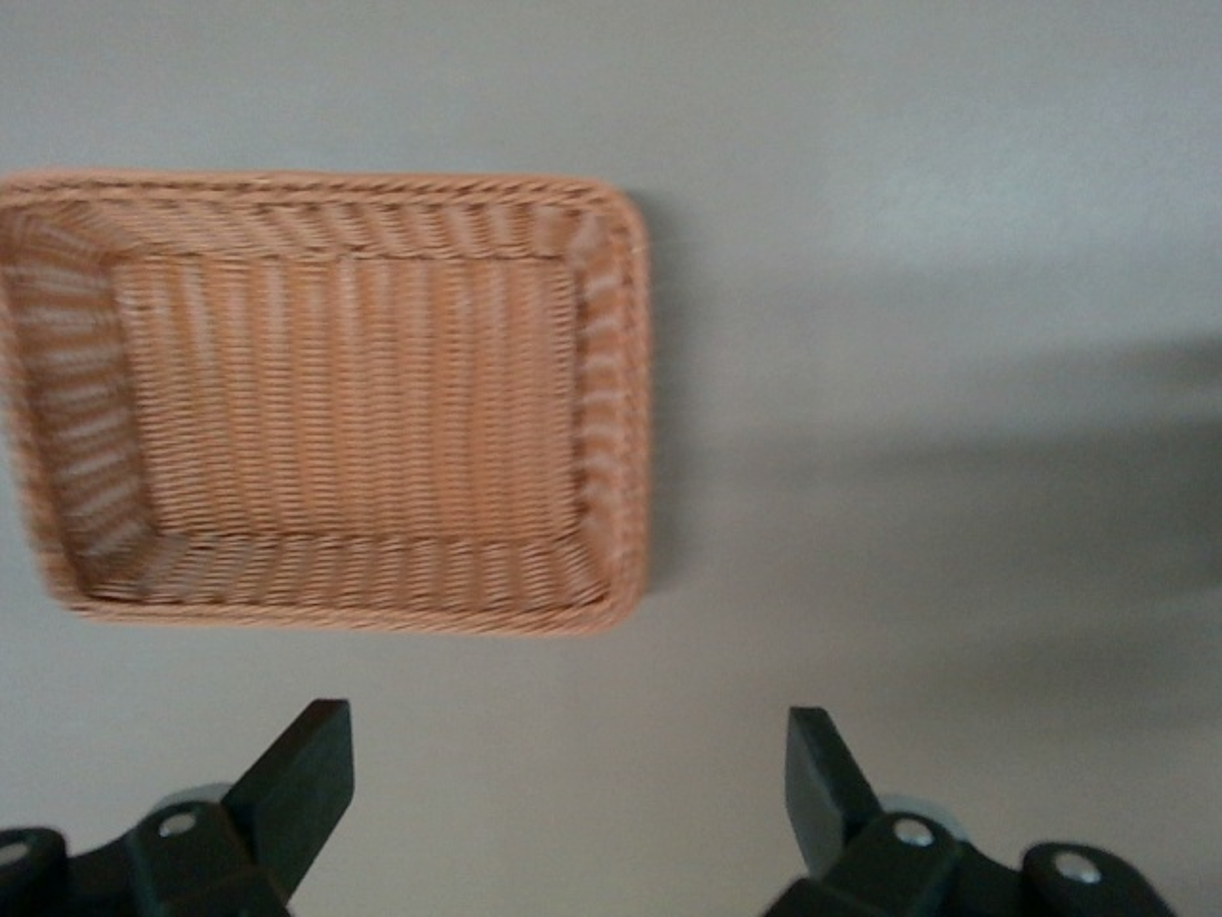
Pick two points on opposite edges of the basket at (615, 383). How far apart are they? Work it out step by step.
True size ≈ 24.2 cm
Edge pixels: (321, 622), (327, 175)
Size in pixels = √((327 - 321)² + (622 - 175)²) = 447 px
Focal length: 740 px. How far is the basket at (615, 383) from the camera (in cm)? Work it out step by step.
Depth = focal length × true size / size in pixels = 740 × 24.2 / 447 = 40.1 cm
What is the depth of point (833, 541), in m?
0.46
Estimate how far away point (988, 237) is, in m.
0.42
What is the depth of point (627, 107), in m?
0.41
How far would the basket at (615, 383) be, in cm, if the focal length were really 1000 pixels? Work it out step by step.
Depth = focal length × true size / size in pixels = 1000 × 24.2 / 447 = 54.1 cm
